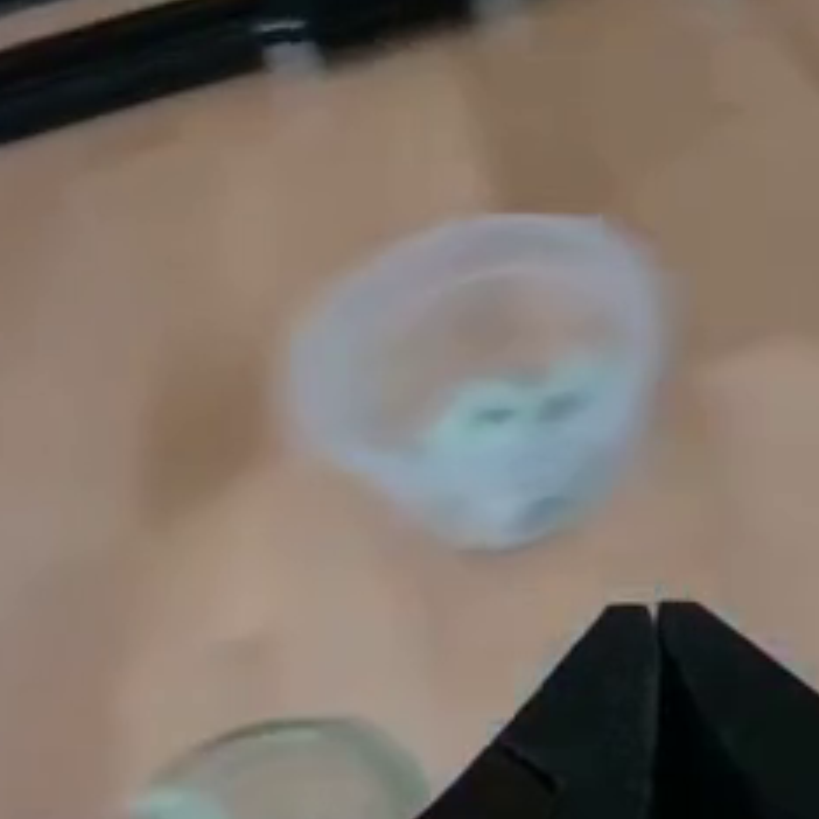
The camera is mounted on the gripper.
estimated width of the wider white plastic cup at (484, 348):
9.8 cm
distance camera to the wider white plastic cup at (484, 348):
36.6 cm
